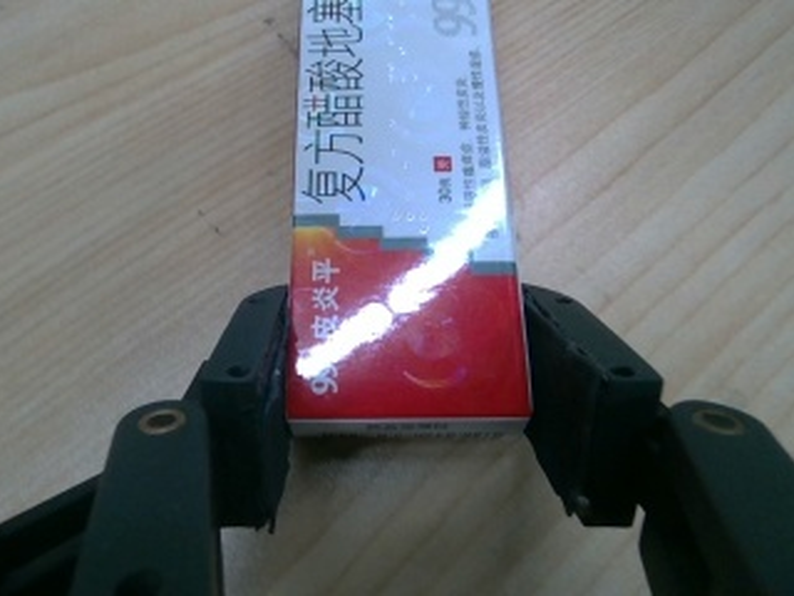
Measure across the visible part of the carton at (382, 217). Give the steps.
Physical size ≈ 3.6 cm
Opposite edges: (294, 217), (507, 217)
Size in pixels = 507 - 294 = 213 px
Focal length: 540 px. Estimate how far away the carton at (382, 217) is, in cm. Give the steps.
Depth = focal length * physical size / size in pixels = 540 * 3.6 / 213 = 9.1 cm
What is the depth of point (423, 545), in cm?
10.1
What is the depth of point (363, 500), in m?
0.10
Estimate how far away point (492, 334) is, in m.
0.09
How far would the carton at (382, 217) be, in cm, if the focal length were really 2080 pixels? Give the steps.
Depth = focal length * physical size / size in pixels = 2080 * 3.6 / 213 = 35.2 cm
